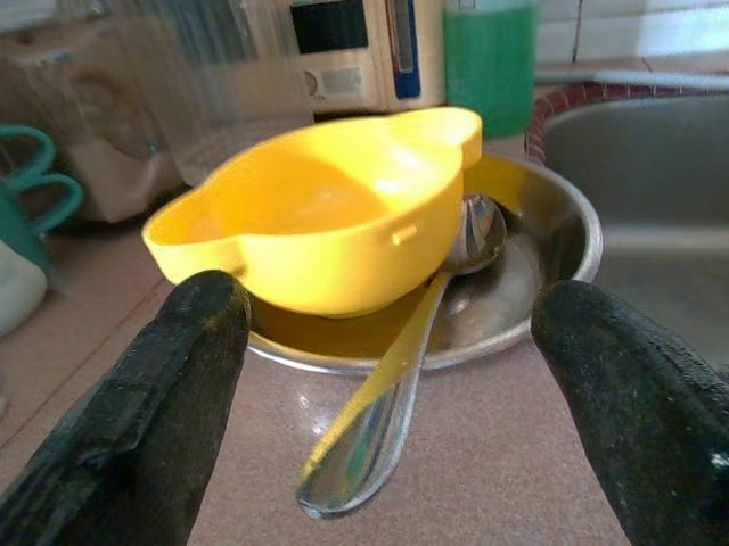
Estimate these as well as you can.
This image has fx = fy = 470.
Could you estimate how far the yellow bowl @ (324, 211) is from the camera?
0.228 metres.
Which is the more faraway one, point (502, 242) or point (111, 374)?
Point (502, 242).
How far is the yellow bowl @ (324, 211) to point (670, 313)?
0.312 metres.
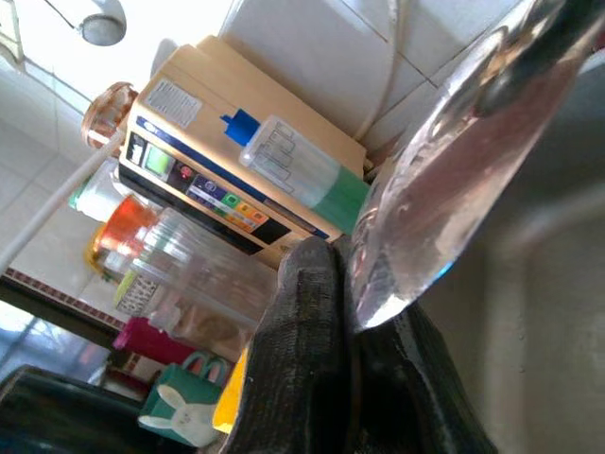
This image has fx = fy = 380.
Could you estimate how far point (519, 423) is from the camera?
0.337 metres.
Which is the more faraway one, point (51, 78) or point (368, 120)?
Point (51, 78).
How far is point (51, 78) to point (519, 423)?
0.874 metres.
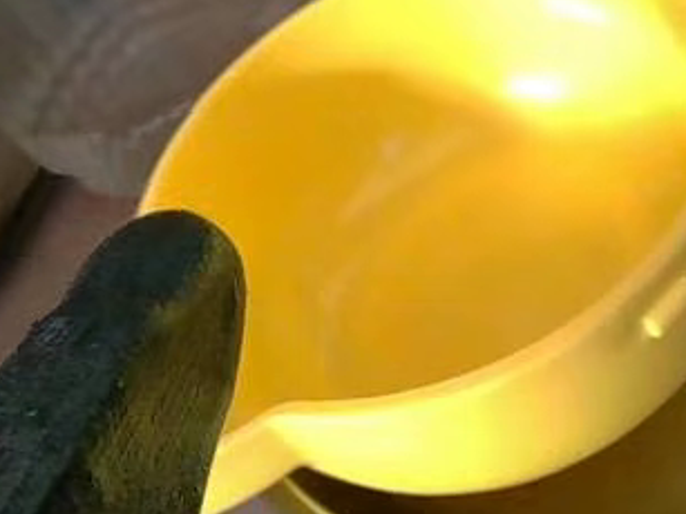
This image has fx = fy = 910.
Could you estimate how far point (79, 32) is from the camera?
0.232 metres.
Which is the more faraway one, point (651, 374) or point (483, 137)?
Point (483, 137).
How far is point (653, 506) to point (611, 204)?
0.064 metres.
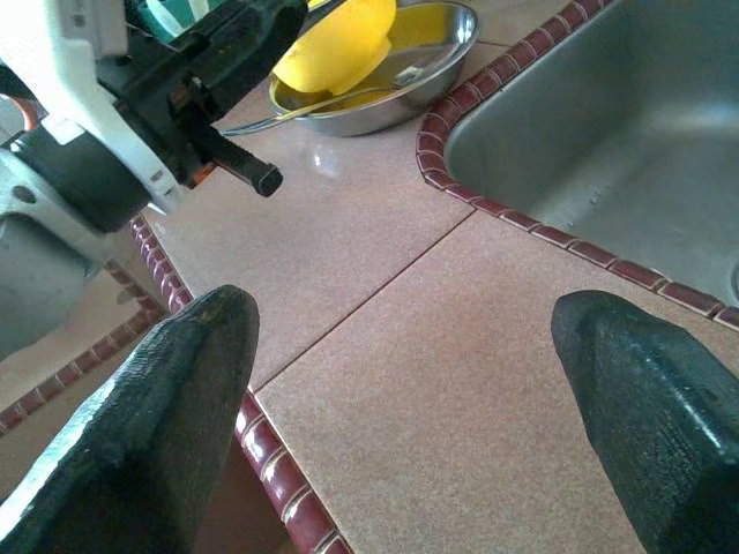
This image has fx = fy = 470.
Could you estimate how far the steel dish @ (445, 46) is from the camera?
0.332 metres.
Which is the more faraway one, point (641, 411) or point (634, 67)?
Point (634, 67).
How far is point (291, 112) to the steel dish @ (445, 46)?
0.121 metres.
